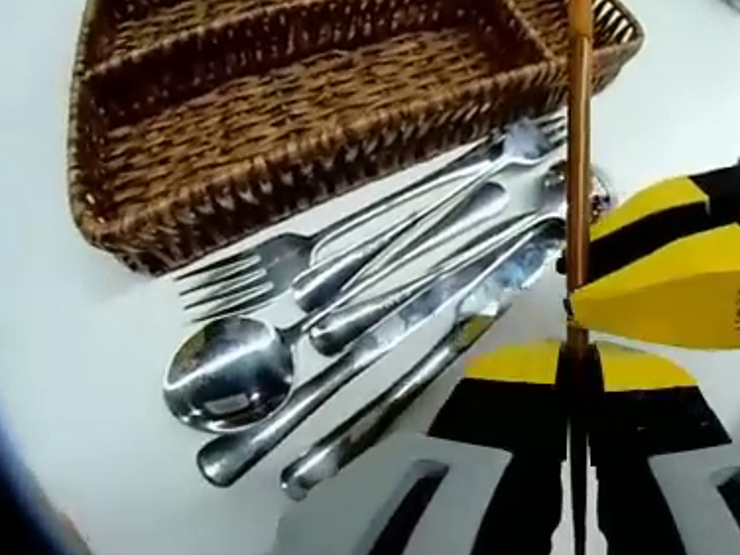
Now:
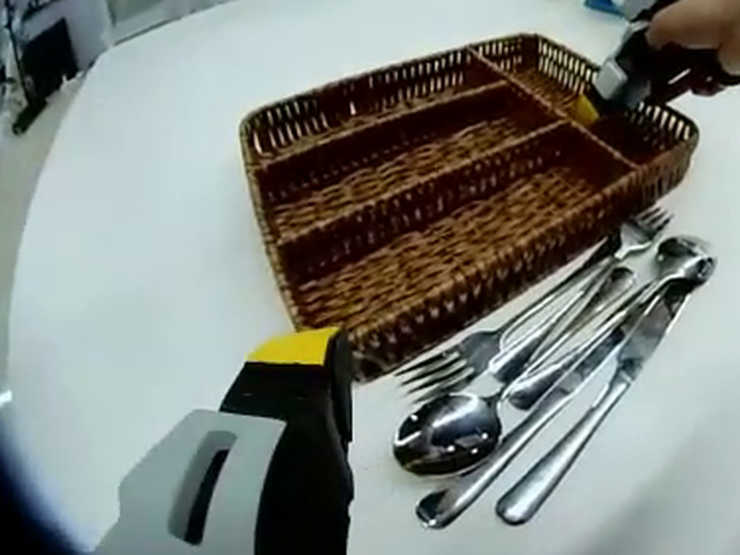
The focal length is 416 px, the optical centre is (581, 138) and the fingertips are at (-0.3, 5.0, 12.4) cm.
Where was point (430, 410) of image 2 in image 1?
[209, 339]
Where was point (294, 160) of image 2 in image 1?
out of view
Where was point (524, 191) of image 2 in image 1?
[404, 50]
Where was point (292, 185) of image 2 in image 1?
out of view
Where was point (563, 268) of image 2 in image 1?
[417, 167]
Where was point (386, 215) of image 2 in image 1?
[218, 48]
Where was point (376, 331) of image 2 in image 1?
[163, 210]
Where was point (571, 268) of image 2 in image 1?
[427, 169]
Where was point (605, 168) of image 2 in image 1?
[512, 47]
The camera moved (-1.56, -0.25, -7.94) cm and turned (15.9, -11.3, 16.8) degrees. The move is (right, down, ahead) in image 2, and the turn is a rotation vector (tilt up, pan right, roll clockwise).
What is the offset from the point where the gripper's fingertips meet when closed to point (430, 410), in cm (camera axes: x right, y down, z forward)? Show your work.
Same point in image 1: (209, 339)
Lens distortion: too large to triangulate
Depth by eye ~ 16.7 cm
Right of the camera ~ -7.6 cm
Down from the camera ~ 13.7 cm
From the fingertips = (right, down, depth) - fingertips = (-7.6, 13.7, 16.7) - (-0.3, 5.0, 12.4) = (-7.3, 8.7, 4.3) cm
Between the fingers? no
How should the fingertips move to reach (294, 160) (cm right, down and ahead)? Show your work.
Same point in image 1: out of view, so can't triangulate
Depth by eye ~ 25.8 cm
Right of the camera ~ -21.6 cm
Down from the camera ~ 1.7 cm
From the fingertips = (right, down, depth) - fingertips = (-21.6, 1.7, 25.8) - (-0.3, 5.0, 12.4) = (-21.3, -3.3, 13.4) cm
Between the fingers? no
